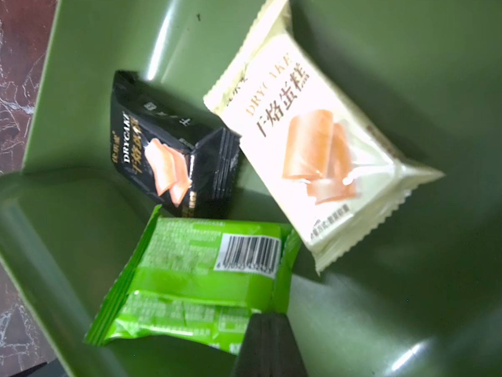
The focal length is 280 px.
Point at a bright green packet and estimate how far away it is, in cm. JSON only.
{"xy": [208, 272], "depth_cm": 10.8}
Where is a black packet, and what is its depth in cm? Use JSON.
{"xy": [144, 123], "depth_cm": 13.1}
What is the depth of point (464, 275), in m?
0.097
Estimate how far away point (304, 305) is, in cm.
12.8
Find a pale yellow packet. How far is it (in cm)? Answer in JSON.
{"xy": [338, 178], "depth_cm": 9.6}
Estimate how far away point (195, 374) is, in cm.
11.3
